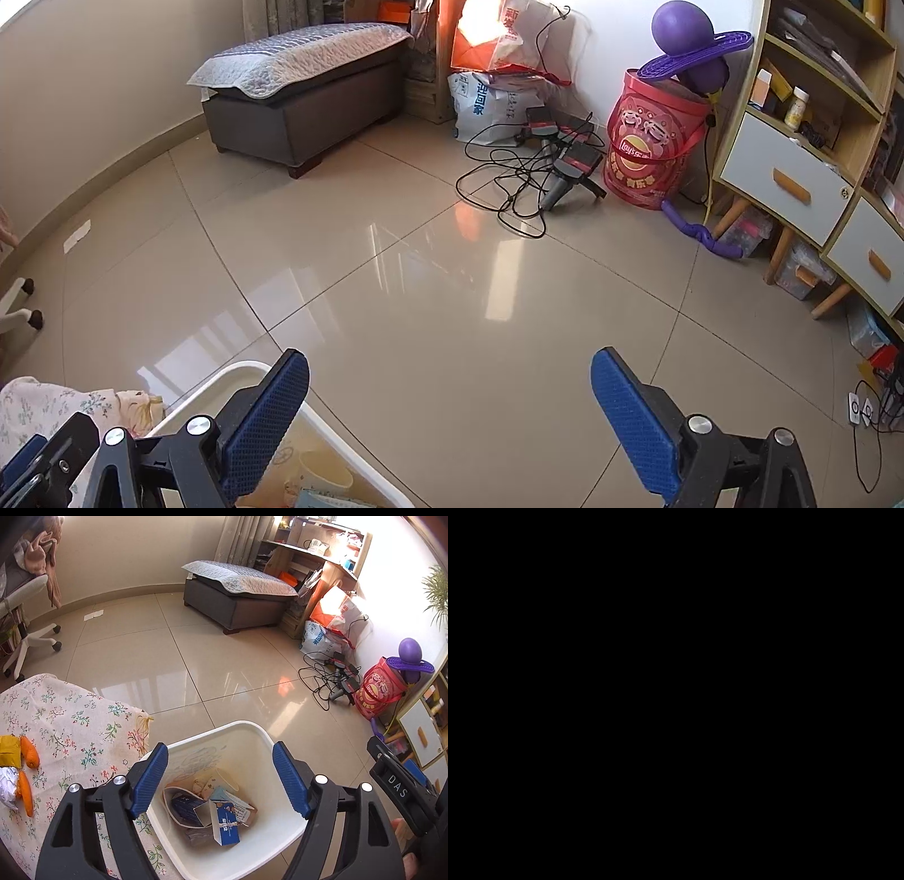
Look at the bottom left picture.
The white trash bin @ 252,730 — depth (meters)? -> Approx. 0.294 m.
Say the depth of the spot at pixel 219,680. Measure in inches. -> Approx. 28.6 in.
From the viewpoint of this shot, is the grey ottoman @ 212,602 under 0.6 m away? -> No.
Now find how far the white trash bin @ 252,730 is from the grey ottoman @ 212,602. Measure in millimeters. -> Approx. 915 mm.
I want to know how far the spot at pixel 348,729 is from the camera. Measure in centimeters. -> Approx. 70.6 cm.
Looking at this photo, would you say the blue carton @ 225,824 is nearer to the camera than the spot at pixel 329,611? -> Yes.
